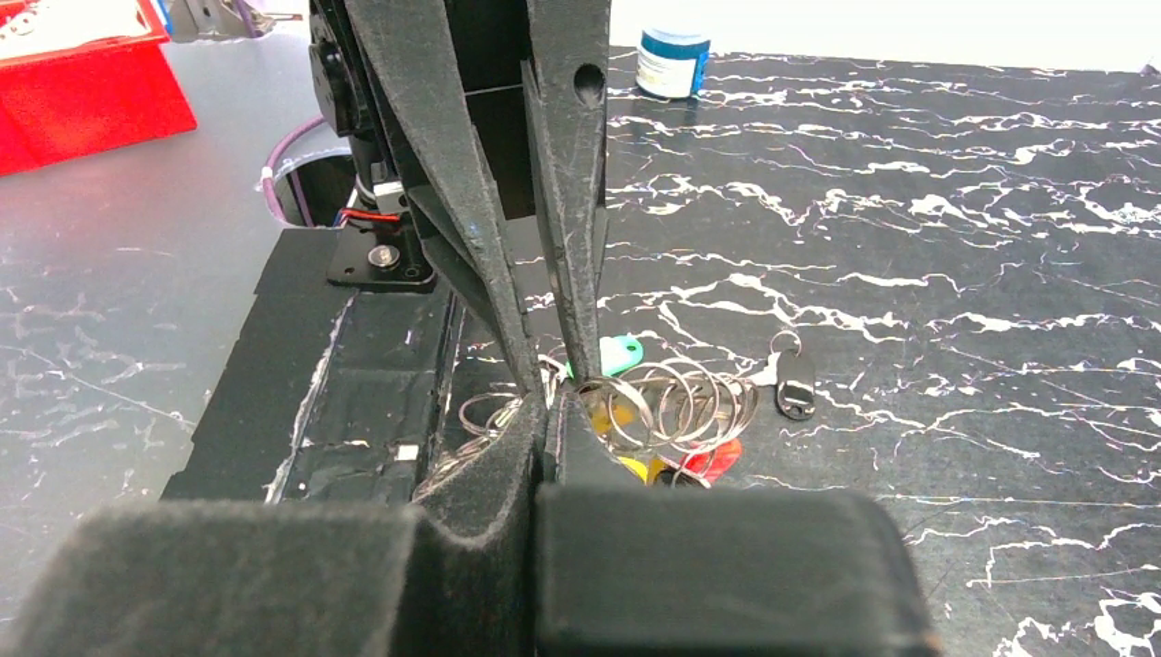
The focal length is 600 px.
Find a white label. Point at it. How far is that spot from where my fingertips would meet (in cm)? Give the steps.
Where the fingertips would meet: at (550, 405), depth: about 14.9 cm
White label: at (663, 74), depth: about 54.1 cm
Forward = object depth - fingertip depth = 54.1 - 14.9 = 39.2 cm
Right of the fingertips: about 8.3 cm
Down from the fingertips: about -25.6 cm
Total distance = sqrt(forward^2 + right^2 + down^2) = sqrt(39.2^2 + 8.3^2 + (-25.6)^2) = 47.5 cm
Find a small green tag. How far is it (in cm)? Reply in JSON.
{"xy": [622, 352], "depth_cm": 35.3}
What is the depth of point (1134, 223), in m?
0.47
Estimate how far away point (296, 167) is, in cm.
46.4
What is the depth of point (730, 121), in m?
0.54
